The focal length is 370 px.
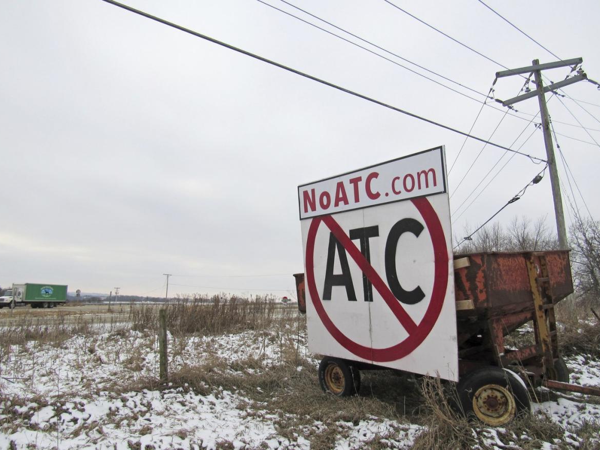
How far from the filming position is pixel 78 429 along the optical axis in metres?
3.93

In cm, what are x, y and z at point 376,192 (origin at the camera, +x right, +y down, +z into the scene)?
(92, -39, 449)

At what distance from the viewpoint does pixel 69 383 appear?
574 cm

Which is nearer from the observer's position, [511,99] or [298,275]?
[298,275]

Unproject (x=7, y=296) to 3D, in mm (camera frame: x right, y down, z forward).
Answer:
(-33973, 8352, 42894)

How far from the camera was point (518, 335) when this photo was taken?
7747 mm

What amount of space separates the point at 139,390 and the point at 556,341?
5608mm

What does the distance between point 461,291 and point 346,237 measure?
1546mm

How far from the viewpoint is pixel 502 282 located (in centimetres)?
385

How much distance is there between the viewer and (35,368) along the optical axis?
21.3ft

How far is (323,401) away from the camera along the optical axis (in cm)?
491

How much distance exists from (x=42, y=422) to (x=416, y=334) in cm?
415

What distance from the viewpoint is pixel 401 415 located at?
433cm

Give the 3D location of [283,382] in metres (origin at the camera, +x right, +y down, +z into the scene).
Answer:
(-0.27, 2.59, 6.05)

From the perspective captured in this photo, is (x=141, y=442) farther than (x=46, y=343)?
No

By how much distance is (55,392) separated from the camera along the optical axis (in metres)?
5.10

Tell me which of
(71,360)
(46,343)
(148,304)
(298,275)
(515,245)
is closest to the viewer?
(298,275)

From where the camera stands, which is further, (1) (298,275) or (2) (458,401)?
(1) (298,275)

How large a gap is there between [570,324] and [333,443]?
6.72 meters

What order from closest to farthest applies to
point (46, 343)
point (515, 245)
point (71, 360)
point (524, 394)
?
point (524, 394) < point (71, 360) < point (46, 343) < point (515, 245)

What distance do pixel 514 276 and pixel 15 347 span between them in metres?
9.51

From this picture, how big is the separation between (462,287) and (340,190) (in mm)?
1949

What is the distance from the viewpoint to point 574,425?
11.2 ft
